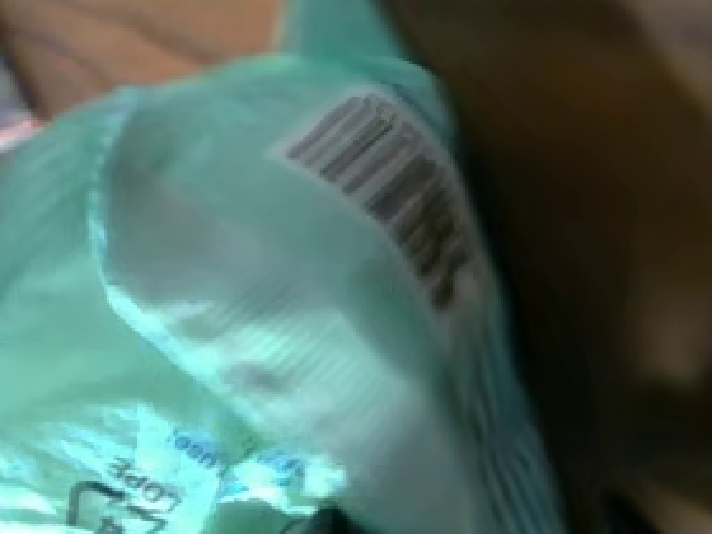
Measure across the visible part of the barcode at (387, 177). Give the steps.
Real size: about 2.3 cm
Edges: (323, 114), (478, 266)
Size in pixels = sqrt((478 - 323)^2 + (266 - 114)^2) = 217 px
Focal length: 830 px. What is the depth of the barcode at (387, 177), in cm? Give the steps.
Depth = focal length * real size / size in pixels = 830 * 2.3 / 217 = 8.8 cm
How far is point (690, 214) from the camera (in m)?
0.074
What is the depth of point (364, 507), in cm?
7.9
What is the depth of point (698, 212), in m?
0.073
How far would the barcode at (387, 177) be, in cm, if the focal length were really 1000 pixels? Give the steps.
Depth = focal length * real size / size in pixels = 1000 * 2.3 / 217 = 10.6 cm
